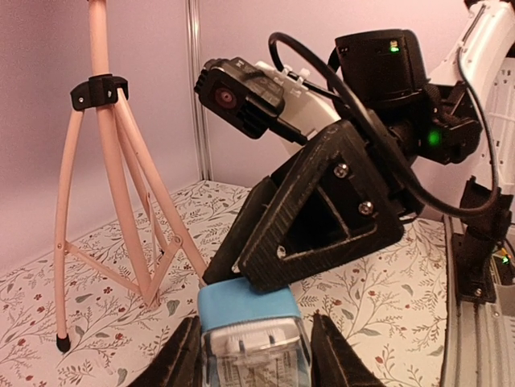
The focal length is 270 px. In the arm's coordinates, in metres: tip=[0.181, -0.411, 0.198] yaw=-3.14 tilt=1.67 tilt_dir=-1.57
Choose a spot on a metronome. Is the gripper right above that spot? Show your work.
Metronome: pixel (245, 318)
Spot straight below the gripper: (256, 329)
Error right in the picture ≈ -0.004 m
Error up in the picture ≈ -0.003 m
Picture right, in the arm's axes = (cos(yaw), sin(yaw)) = (cos(-3.14), sin(-3.14)) = (-1.000, -0.002)
Picture up, in the arm's axes = (-sin(yaw), cos(yaw)) = (0.002, -1.000)
Move = error right × picture right + error up × picture up = -0.004 × (-1.000, -0.002) + (-0.003) × (0.002, -1.000) = (0.004, 0.003) m
Target = tip + move = (0.181, -0.411) + (0.004, 0.003) = (0.185, -0.408) m
Length of the move = √(0.004² + 0.003²) = 0.005 m
Lined up (within 0.02 m)? 0.005 < 0.02, so yes
